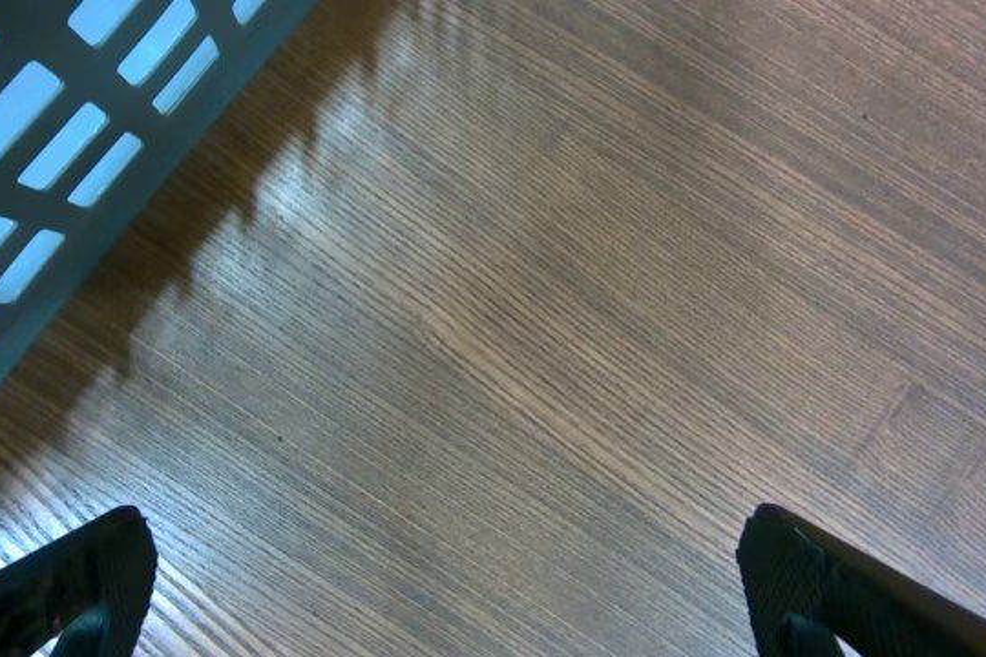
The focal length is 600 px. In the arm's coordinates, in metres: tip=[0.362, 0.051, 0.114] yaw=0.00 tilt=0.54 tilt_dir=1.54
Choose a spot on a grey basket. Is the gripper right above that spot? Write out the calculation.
Grey basket: at (44, 101)
Going straight down, the gripper lands at: (444, 451)
Gap right in the image: about -0.095 m
Gap up in the image: about 0.091 m
Image right, in the arm's axes = (cos(yaw), sin(yaw)) = (cos(0.00), sin(0.00)) = (1.000, 0.000)
Image up, in the arm's axes = (-sin(yaw), cos(yaw)) = (0.000, 1.000)
Move = gap right * image right + gap up * image up = -0.095 * (1.000, 0.000) + 0.091 * (0.000, 1.000) = (-0.095, 0.091) m
Goal = tip + move = (0.362, 0.051) + (-0.095, 0.091) = (0.267, 0.142) m
Length of the move = sqrt((-0.095)^2 + 0.091^2) = 0.132 m
Lined up (within 0.02 m)? 0.132 >= 0.02, so no
